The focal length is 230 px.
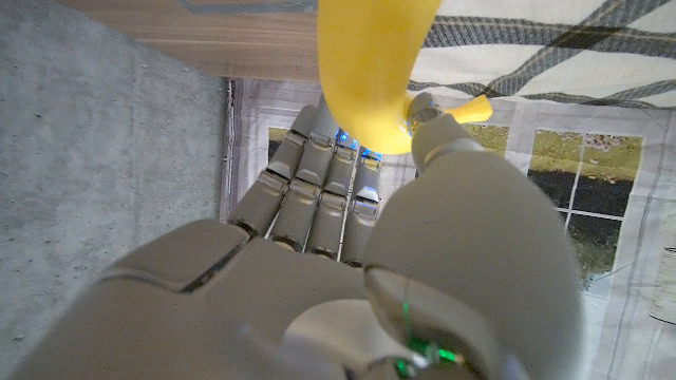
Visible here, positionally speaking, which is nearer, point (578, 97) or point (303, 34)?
point (303, 34)

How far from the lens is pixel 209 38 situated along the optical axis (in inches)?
14.69

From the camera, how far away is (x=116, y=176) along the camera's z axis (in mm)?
446

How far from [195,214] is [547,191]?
2.589 feet

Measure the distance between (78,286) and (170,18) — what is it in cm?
45.0

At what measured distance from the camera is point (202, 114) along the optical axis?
0.597m

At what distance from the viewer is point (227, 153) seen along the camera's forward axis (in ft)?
2.041

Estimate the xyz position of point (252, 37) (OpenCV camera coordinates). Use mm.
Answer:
(-131, -219, 346)

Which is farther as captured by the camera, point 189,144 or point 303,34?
point 189,144

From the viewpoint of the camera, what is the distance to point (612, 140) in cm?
39.2

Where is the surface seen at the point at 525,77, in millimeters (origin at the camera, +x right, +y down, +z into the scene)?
(249, -152, 320)

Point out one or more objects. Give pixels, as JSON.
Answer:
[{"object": "toy banana", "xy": [370, 68]}]

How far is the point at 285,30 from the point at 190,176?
44.9 cm

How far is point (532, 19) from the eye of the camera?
21.2 cm

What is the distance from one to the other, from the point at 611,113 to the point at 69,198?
90.5 cm

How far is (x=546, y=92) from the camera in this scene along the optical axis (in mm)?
359

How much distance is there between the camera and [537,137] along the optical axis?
1.387 feet

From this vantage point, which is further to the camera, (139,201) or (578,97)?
(139,201)
